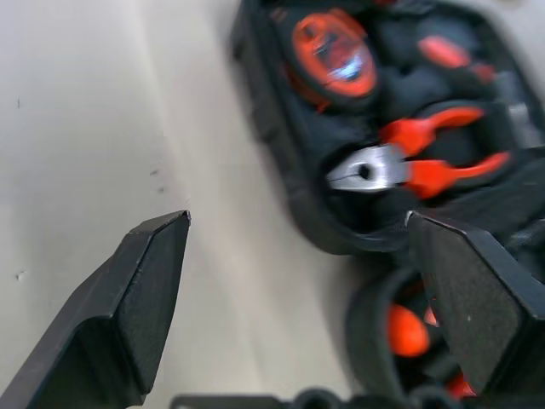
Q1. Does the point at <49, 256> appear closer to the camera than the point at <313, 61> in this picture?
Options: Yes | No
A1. Yes

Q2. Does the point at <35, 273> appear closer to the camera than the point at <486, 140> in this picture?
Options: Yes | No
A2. Yes

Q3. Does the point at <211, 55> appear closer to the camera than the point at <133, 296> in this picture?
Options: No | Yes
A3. No

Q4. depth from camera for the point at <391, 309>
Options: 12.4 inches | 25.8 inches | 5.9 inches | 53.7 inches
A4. 5.9 inches

